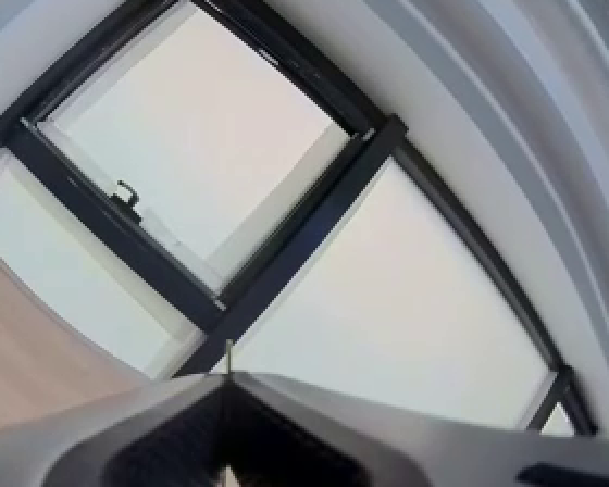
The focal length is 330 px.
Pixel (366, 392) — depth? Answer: 119 cm.
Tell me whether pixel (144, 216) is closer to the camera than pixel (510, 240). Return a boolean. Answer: True
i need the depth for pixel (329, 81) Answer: 103 cm.
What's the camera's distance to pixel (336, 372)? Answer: 114 cm.
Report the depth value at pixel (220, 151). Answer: 96 cm.
